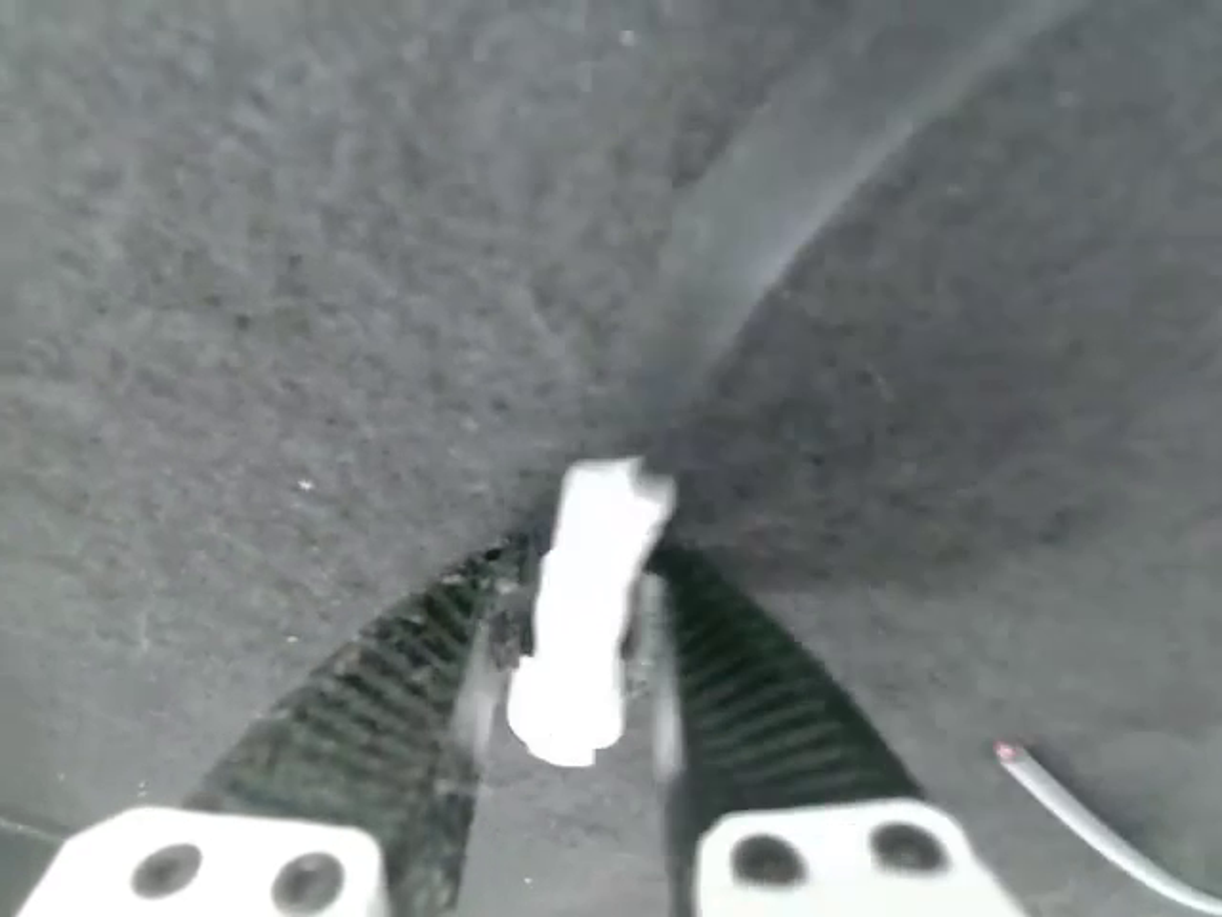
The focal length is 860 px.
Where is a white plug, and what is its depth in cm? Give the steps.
Position in the image: (585, 614)
Edge pixels: (531, 596), (631, 619)
Size in the image = √((631 - 531)² + (619 - 596)²) = 103 px
Real size ≈ 1.4 cm
Depth = focal length × real size / size in the image = 860 × 1.4 / 103 = 11.7 cm
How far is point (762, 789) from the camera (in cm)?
8.6
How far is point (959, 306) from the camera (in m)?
0.081
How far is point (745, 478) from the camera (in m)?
0.105
